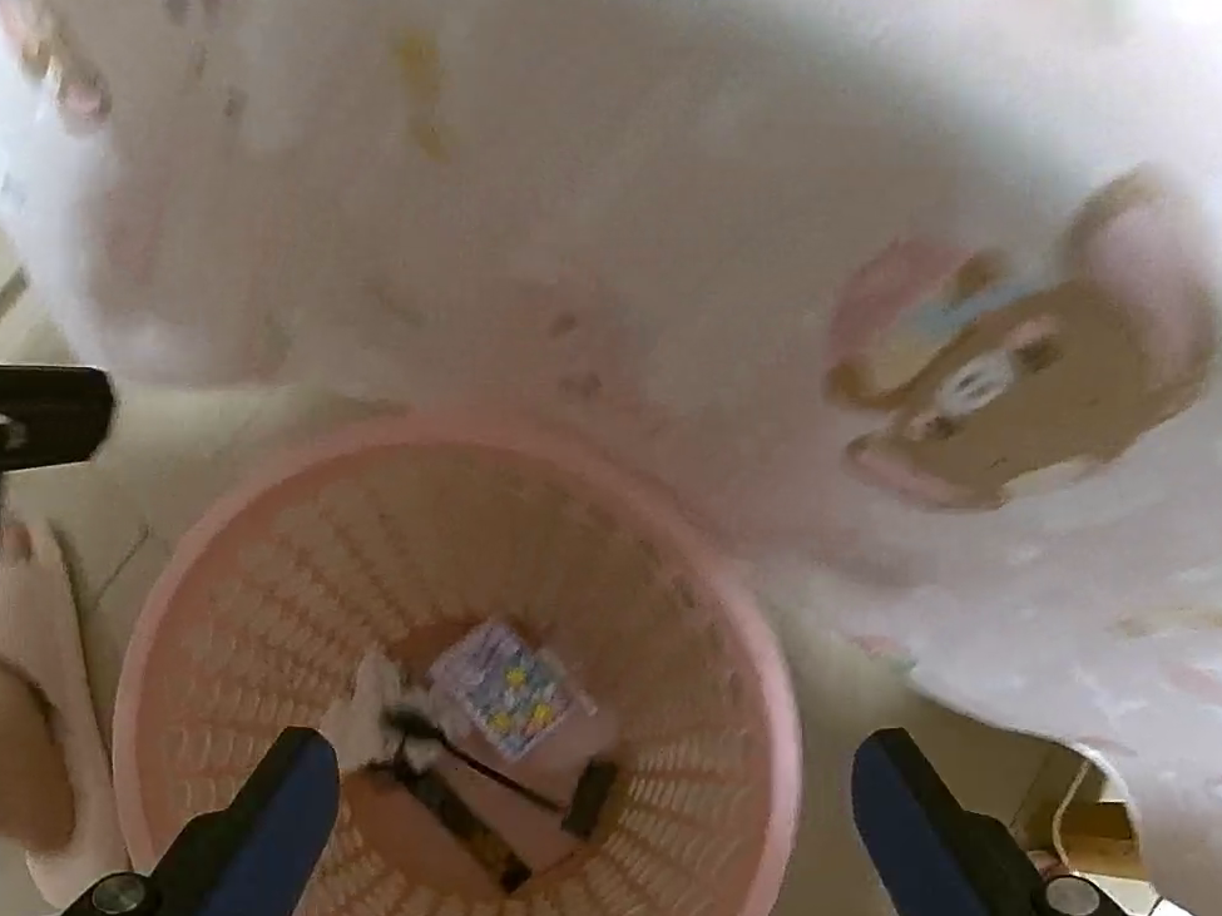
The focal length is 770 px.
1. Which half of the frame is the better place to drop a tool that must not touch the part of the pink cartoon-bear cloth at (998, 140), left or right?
left
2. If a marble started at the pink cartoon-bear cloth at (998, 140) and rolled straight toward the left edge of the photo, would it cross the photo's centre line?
yes
